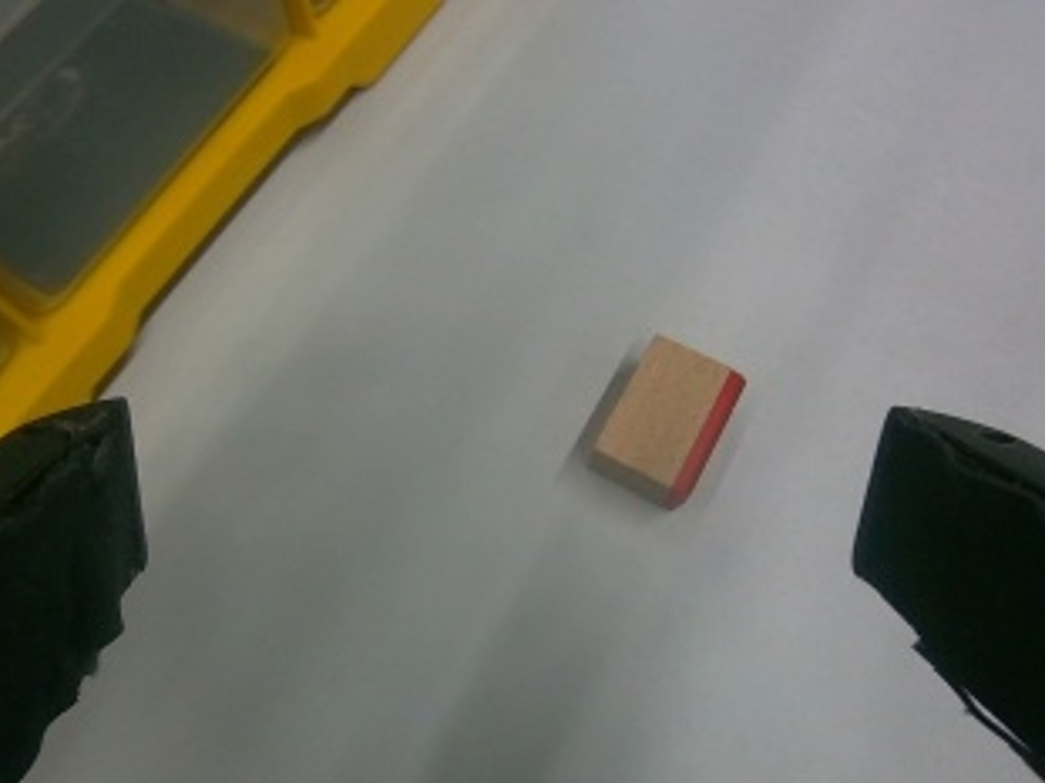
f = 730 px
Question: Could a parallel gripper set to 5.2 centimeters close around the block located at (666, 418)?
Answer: yes

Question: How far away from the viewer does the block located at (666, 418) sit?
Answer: ~0.17 meters

